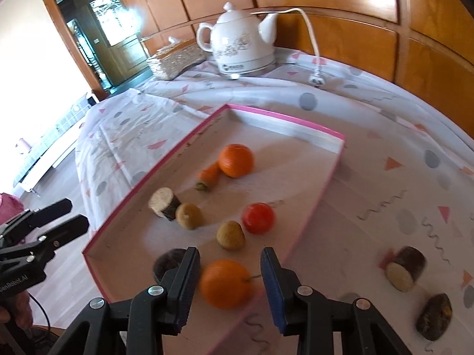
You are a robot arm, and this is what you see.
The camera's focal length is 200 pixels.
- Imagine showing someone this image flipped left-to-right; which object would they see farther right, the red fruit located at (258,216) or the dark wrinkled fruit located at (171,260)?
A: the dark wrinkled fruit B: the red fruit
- A
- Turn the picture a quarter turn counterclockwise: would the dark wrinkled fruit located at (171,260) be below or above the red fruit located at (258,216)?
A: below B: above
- A
